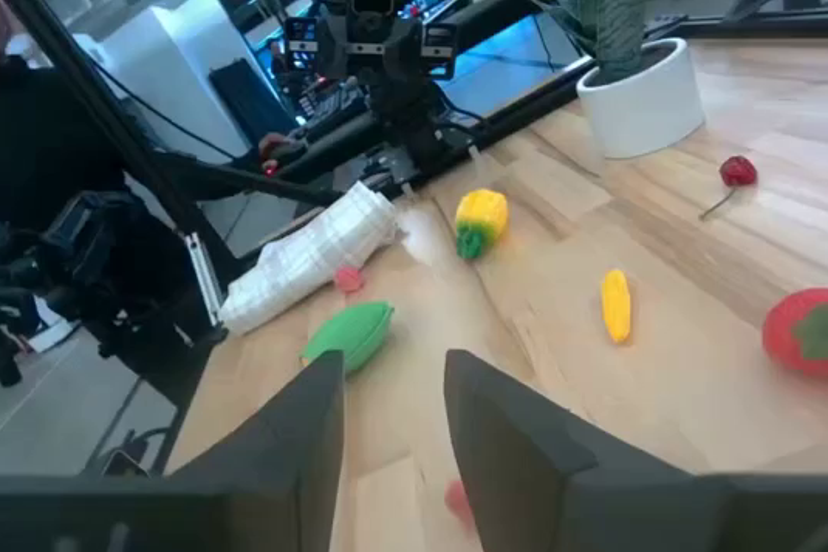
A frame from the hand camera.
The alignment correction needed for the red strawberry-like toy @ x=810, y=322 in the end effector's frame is 7.3 in right and 1.4 in down.
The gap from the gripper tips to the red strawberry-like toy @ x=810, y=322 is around 8.3 in.
